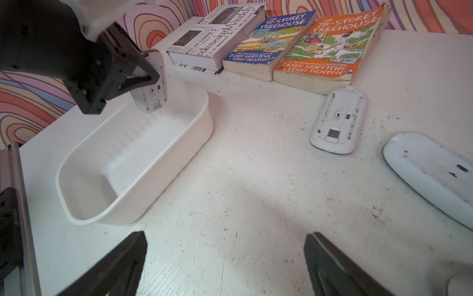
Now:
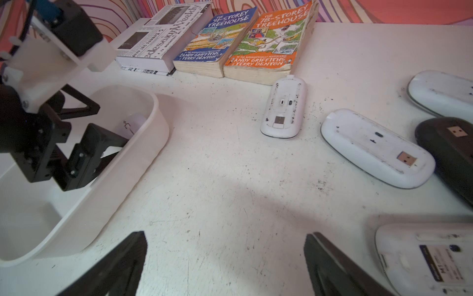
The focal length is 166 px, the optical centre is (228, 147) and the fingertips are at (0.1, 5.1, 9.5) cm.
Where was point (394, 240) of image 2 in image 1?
out of view
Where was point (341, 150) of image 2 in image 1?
[407, 177]
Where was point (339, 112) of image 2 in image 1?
[409, 135]
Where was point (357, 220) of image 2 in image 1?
[420, 261]
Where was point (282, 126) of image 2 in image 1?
[336, 140]
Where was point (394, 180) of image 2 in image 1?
out of view
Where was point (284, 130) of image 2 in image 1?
[338, 145]
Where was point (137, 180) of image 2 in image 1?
[181, 169]
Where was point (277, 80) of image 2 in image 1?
[333, 90]
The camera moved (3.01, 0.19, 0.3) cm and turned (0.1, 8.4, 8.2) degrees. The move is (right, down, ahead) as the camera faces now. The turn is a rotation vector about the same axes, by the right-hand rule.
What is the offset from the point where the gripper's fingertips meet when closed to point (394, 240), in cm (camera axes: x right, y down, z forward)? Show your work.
Same point in image 1: out of view, so can't triangulate
Depth ≈ 14.7 cm
Right of the camera ≈ 14.8 cm
Down from the camera ≈ 7.7 cm
From the fingertips = (right, down, depth) - fingertips = (14.8, 7.7, 14.7) - (0.1, 5.1, 9.5) = (14.7, 2.6, 5.2) cm
Would closing now pinch that exact spot? no
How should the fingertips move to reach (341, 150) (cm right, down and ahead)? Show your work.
Same point in image 1: (407, 177)
Lens distortion: small
Corrected for the turn = (407, 177) rotated by (-0.1, -8.4, -8.2) degrees = (363, 152)
Parallax in x = 363 - 341 = 22 px
Pixels from centre = 363 - 228 = 135 px
Depth = (focal length · move right - pixels from centre · move ahead) / parallax = (166 · 3.01 - 135 · 0.3) / 22 = (499.66 - 40.5) / 22 = 459.16 / 22 = 20.9 cm
Right of the camera = (x - centre x) · depth / focal length = (341 - 228) · 20.9 / 166 = 14.2 cm
Down from the camera = (y - centre y) · depth / focal length = (150 - 147) · 20.9 / 166 = 0.4 cm
From the fingertips = (right, down, depth) - fingertips = (14.2, 0.4, 20.9) - (0.1, 5.1, 9.5) = (14.1, -4.7, 11.4) cm
Would closing now pinch that exact spot? no
